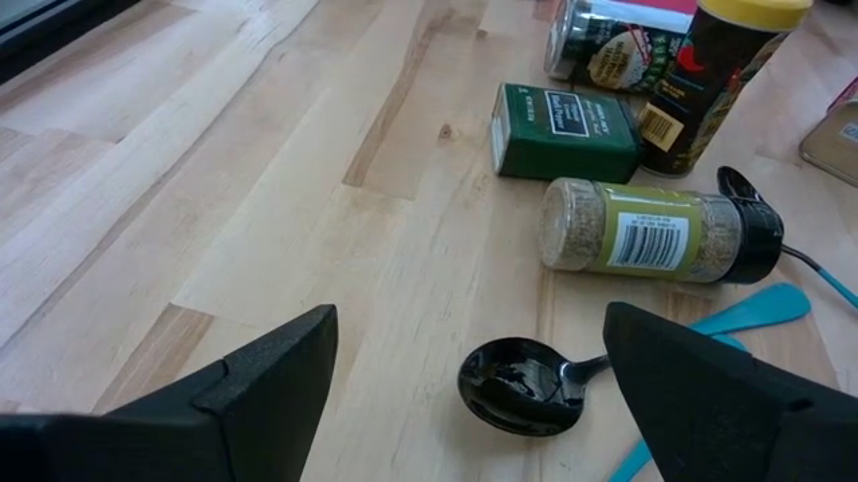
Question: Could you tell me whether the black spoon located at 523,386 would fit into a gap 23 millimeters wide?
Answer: no

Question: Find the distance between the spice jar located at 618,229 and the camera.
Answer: 194 millimeters

